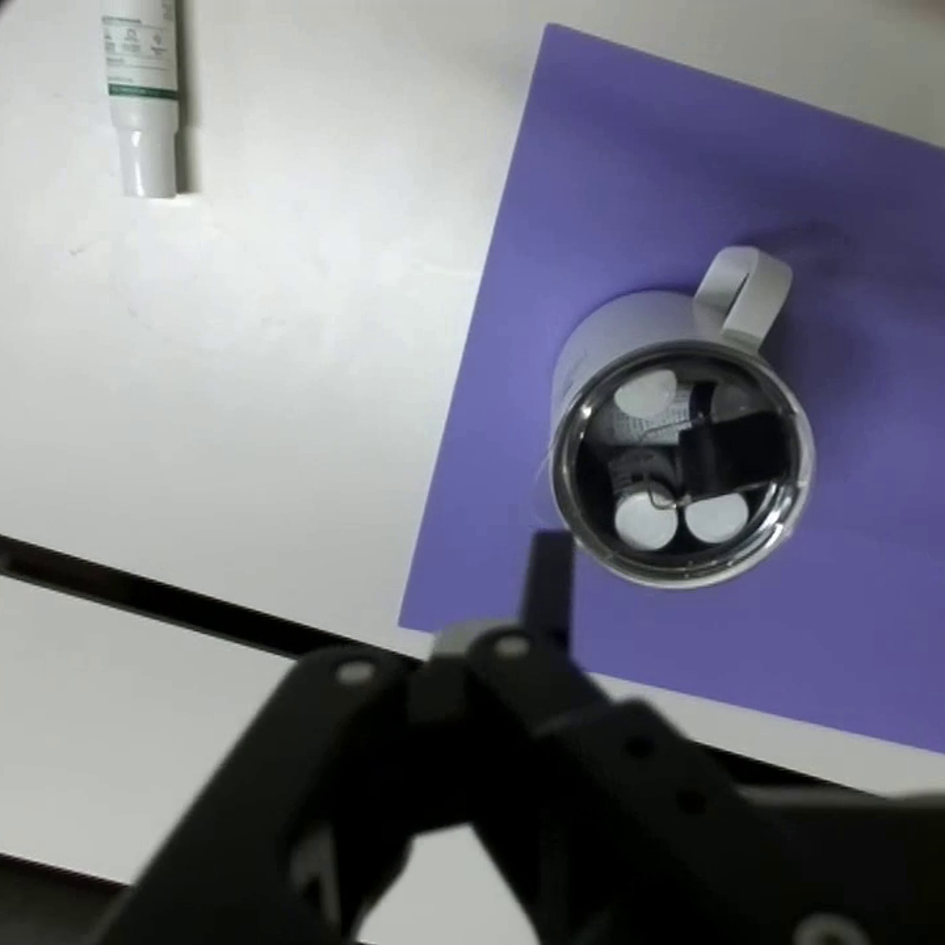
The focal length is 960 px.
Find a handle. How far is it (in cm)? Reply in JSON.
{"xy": [757, 286], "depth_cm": 30.6}
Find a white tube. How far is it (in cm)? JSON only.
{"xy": [134, 67], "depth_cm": 33.1}
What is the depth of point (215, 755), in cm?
45.9
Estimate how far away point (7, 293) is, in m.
0.377
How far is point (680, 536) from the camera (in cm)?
32.7
